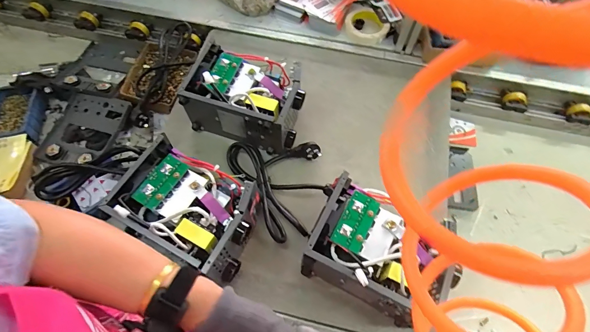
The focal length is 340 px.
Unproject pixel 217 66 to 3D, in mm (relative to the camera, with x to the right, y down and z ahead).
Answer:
(-150, -193, 656)

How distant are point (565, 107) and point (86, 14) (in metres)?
1.174

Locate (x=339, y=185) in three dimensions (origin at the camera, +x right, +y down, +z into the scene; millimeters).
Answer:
(70, 32, 538)

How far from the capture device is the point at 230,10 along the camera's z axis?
846 millimetres

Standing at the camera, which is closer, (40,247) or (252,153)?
(40,247)

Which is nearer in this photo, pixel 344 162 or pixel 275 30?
pixel 344 162

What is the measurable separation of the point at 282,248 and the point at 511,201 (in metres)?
0.519

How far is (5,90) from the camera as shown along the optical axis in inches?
30.03

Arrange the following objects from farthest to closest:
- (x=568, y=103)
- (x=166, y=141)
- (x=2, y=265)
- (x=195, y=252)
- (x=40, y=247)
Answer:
(x=568, y=103) → (x=166, y=141) → (x=195, y=252) → (x=40, y=247) → (x=2, y=265)

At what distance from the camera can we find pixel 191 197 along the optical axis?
0.550 meters

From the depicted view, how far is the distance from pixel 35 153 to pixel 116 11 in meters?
0.395

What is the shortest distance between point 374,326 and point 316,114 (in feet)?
1.378

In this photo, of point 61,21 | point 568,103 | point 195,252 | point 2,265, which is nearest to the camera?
point 2,265

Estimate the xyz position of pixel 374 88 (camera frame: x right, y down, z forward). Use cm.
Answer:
(17.8, -17.3, 75.8)

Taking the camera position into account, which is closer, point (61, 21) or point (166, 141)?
point (166, 141)

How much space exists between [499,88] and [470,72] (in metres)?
0.083

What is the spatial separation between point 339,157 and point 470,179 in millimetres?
493

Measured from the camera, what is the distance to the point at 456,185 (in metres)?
0.191

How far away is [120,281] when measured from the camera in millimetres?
329

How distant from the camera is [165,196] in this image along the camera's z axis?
541 mm

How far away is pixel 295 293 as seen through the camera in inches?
22.80

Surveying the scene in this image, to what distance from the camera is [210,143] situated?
0.697 metres

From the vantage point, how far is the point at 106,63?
2.807 feet
